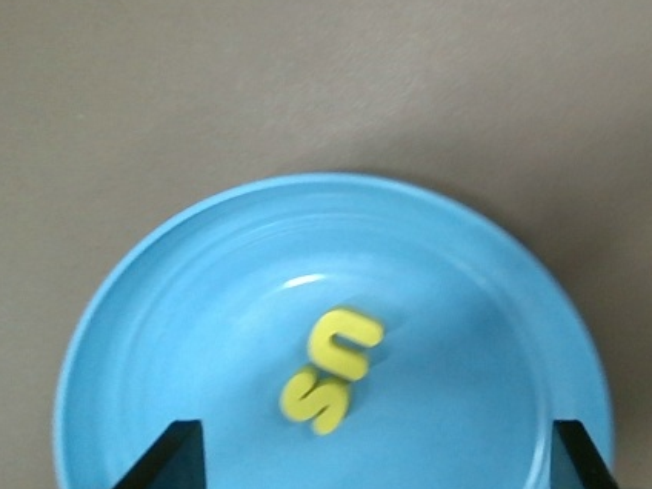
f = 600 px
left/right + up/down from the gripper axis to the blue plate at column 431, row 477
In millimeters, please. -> The alignment correction needed for the blue plate at column 431, row 477 in the gripper's own frame is 16 millimetres right and 46 millimetres down.
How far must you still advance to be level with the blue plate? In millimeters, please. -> It's 59 millimetres.
